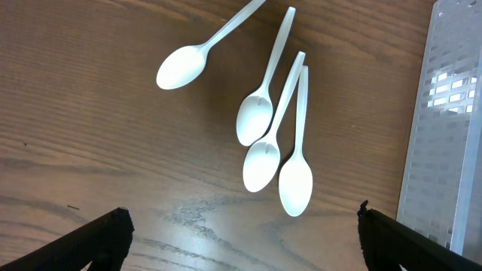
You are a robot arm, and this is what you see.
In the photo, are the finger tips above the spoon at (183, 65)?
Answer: No.
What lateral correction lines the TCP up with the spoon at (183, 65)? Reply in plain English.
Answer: Seen from the wrist camera, the spoon at (183, 65) is offset from the fingertips by 0.064m to the left.
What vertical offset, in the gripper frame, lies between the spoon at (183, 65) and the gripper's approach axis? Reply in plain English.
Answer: Aligning the fingers with the spoon at (183, 65), as seen in the wrist camera, takes a vertical move of 0.024m up.
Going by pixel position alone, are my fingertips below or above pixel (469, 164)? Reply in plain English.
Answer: In the camera image, the fingertips are below pixel (469, 164).
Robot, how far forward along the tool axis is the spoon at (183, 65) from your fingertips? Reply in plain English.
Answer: The forward distance from the fingertips along the tool axis to the spoon at (183, 65) is 0.202m.
